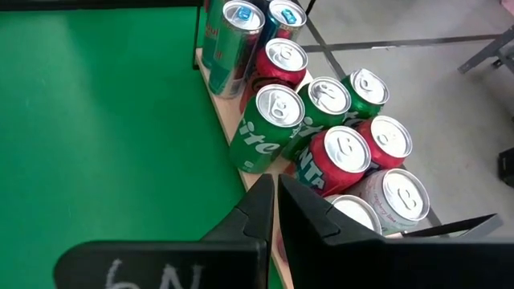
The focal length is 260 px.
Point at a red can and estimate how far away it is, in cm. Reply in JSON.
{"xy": [329, 167], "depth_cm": 26.3}
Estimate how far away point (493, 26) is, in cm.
300.7
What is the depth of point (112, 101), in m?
0.40
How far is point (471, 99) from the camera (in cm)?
218.5
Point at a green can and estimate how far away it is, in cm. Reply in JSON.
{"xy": [268, 127], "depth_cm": 26.6}
